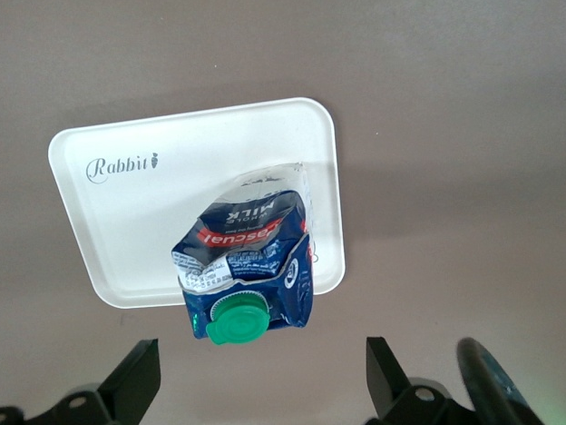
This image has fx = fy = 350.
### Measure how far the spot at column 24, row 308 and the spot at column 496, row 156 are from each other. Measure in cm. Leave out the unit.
59.4

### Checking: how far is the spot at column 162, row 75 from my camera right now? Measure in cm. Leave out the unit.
34.9

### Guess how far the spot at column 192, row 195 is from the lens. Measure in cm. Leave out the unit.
38.3

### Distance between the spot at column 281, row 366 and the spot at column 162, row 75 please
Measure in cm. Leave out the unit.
37.8

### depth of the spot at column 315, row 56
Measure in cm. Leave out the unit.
33.4

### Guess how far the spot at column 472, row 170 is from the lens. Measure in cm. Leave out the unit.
35.9

